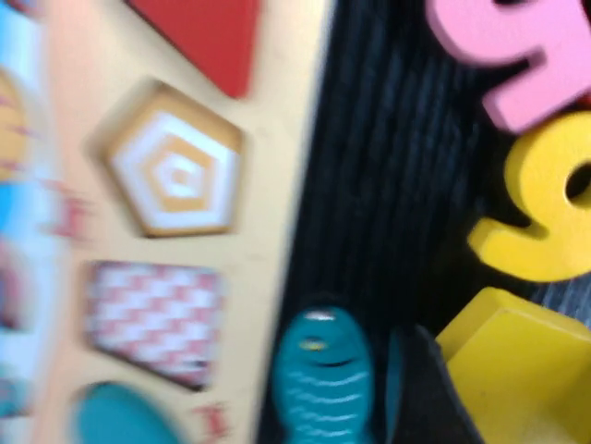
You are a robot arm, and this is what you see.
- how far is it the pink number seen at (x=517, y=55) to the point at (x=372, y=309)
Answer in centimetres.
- roughly 6.0 cm
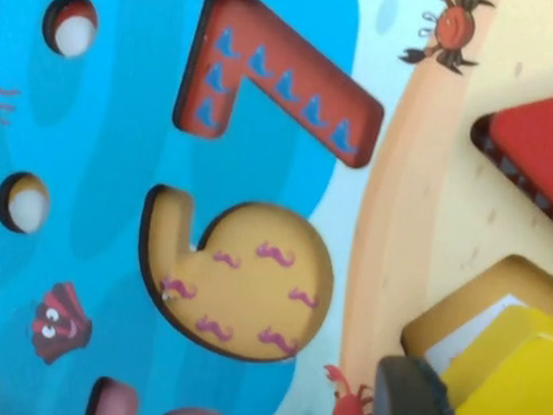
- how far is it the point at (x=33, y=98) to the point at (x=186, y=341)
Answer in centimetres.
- roughly 5.1 cm
